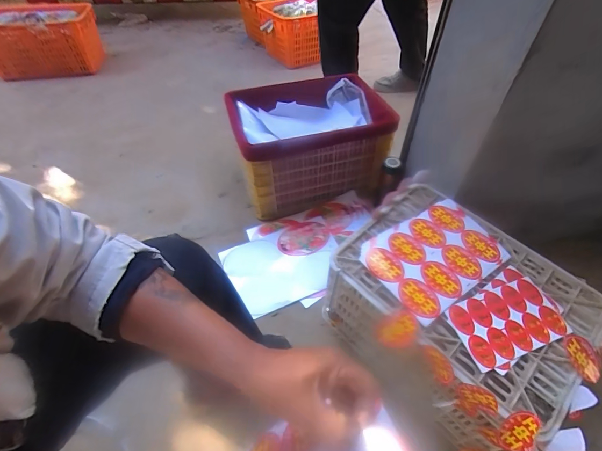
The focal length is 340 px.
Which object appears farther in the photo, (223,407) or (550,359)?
(223,407)

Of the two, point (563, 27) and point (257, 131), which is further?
point (257, 131)

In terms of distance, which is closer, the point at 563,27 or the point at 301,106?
the point at 563,27

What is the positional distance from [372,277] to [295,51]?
1.622 meters

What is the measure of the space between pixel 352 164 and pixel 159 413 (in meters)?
0.830

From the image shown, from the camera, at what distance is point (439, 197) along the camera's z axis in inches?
30.85

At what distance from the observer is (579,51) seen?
0.523 metres

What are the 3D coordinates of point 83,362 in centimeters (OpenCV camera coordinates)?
(-35.0, 22.2, 56.8)

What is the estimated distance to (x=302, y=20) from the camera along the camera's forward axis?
71.11 inches

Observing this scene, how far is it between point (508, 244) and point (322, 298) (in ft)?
1.534

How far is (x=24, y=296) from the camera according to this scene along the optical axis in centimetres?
29.5

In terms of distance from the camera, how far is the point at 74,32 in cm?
174.7

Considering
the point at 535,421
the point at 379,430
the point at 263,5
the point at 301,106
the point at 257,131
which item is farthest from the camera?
the point at 263,5

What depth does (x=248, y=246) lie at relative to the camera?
1.050 m

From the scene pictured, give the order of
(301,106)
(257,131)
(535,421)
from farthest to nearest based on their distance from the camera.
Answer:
(301,106) > (257,131) > (535,421)

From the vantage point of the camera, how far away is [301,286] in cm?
102.0

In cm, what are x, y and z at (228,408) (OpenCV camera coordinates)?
(-15.8, 40.3, 75.1)

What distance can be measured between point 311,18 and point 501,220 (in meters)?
1.467

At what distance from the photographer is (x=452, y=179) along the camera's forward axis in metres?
0.790

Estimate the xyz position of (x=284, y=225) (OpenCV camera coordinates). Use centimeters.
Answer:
(-5.1, 0.1, 107.8)

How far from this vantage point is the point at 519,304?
24.23 inches

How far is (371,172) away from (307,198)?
9.22 inches

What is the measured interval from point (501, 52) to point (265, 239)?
747 millimetres
